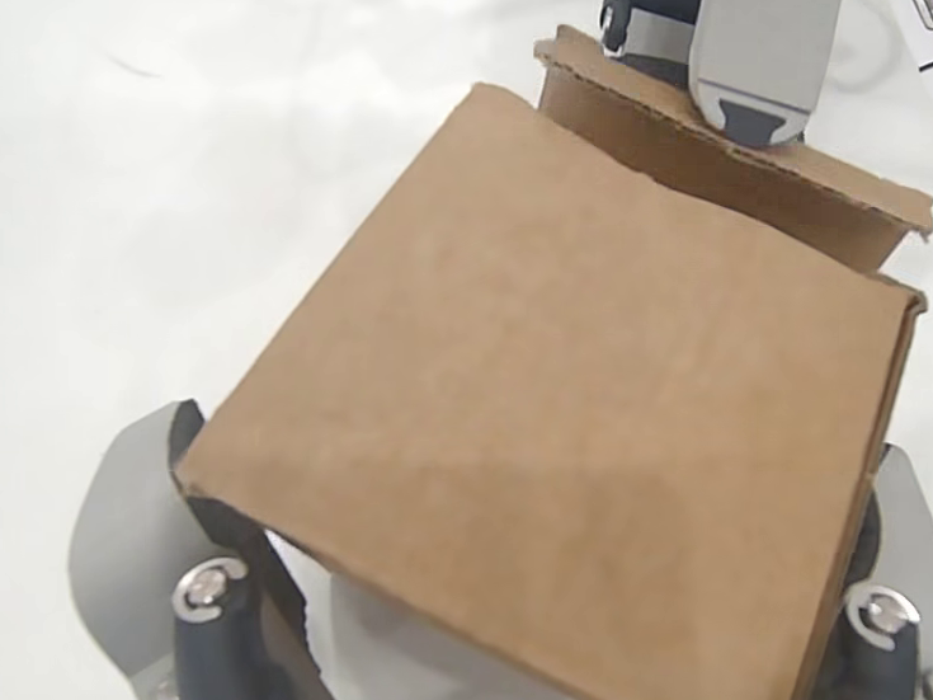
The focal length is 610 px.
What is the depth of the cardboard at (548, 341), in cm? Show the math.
Physical size ~ 8.4 cm
Edge pixels: (352, 239), (863, 506)
Apparent size = sqrt((863 - 352)**2 + (506 - 239)**2) = 577 px
Distance from the camera = focal length * physical size / apparent size = 610 * 8.4 / 577 = 8.9 cm
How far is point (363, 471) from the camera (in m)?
0.07
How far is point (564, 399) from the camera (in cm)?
8.3
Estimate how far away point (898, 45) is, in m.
0.26
